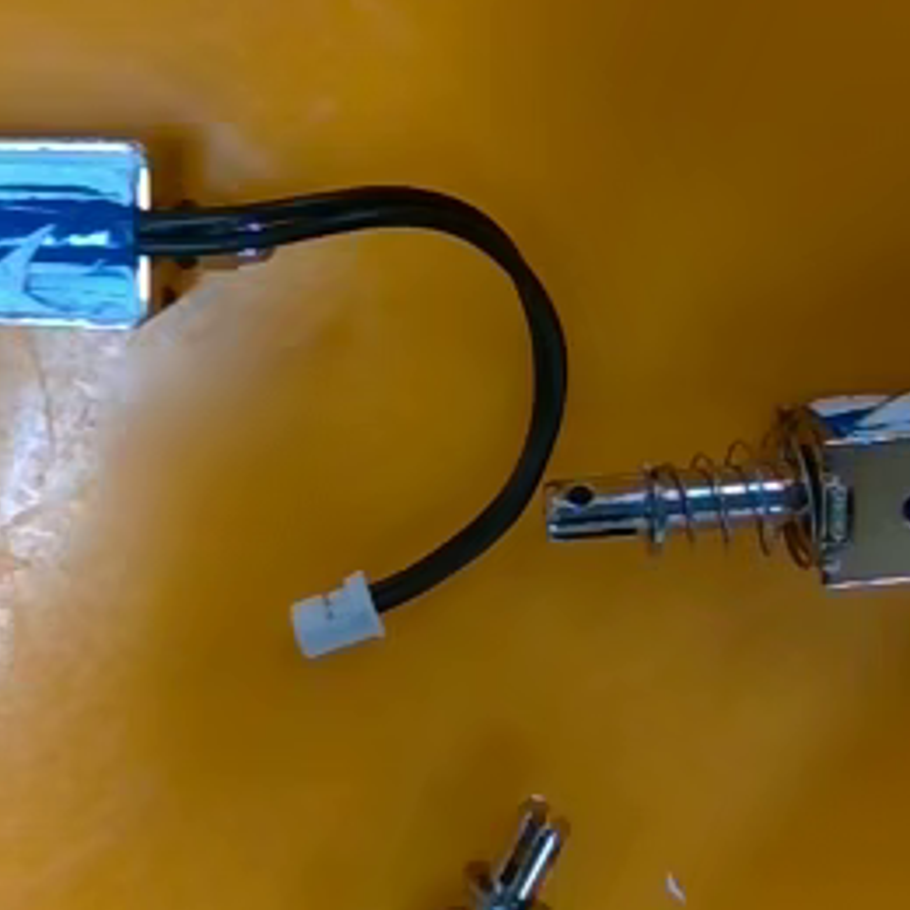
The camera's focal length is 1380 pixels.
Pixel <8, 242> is 1.6 cm above the table.
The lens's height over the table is 13.1 cm.
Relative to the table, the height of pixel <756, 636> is 0.0 cm.
